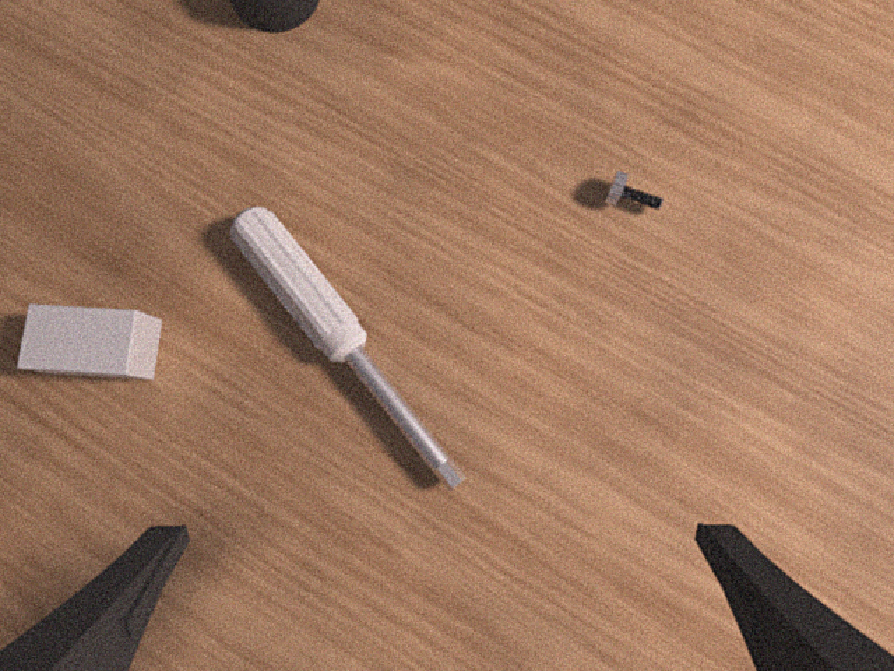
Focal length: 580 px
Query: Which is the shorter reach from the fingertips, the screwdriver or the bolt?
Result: the screwdriver
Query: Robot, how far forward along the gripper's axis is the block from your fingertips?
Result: 11.3 cm
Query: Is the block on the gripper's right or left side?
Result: left
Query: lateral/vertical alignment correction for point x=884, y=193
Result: right: 19.7 cm, up: 4.4 cm
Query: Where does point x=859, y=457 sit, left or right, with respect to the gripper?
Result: right
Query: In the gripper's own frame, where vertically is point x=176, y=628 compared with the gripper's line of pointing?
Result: down: 11.1 cm
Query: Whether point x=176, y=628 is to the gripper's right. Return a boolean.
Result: false
